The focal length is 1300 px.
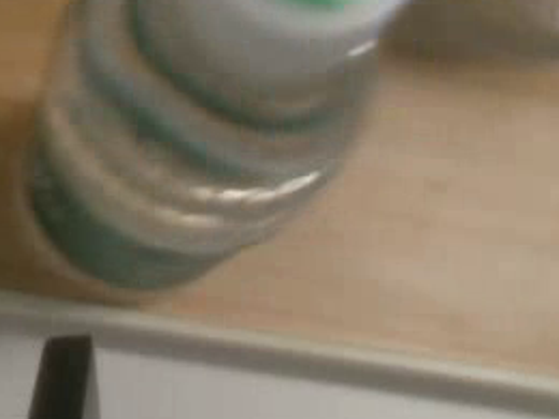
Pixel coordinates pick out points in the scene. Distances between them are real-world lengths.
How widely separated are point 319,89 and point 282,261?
0.172m

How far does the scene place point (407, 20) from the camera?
1.260 feet

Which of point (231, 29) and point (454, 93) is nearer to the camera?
point (231, 29)

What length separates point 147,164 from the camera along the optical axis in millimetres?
217

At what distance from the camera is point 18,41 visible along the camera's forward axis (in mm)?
352

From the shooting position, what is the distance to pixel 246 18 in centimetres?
17.1

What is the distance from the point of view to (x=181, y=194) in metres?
0.221

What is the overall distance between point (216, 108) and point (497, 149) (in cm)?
19.9

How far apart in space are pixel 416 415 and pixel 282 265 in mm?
54

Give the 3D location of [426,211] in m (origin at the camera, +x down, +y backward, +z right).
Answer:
(0.000, -0.374, 0.041)

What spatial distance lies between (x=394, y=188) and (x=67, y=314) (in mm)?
101

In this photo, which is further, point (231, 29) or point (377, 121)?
point (377, 121)

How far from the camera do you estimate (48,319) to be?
33.5 cm

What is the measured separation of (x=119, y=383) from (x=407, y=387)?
79 millimetres

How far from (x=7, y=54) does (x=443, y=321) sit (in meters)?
0.141

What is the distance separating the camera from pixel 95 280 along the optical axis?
1.026 ft

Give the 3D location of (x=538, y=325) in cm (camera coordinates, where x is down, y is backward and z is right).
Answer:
(3.2, -37.6, 7.1)

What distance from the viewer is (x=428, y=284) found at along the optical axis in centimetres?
37.0

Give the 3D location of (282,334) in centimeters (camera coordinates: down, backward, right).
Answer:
(3.4, -35.6, 0.1)

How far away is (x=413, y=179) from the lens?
1.230ft
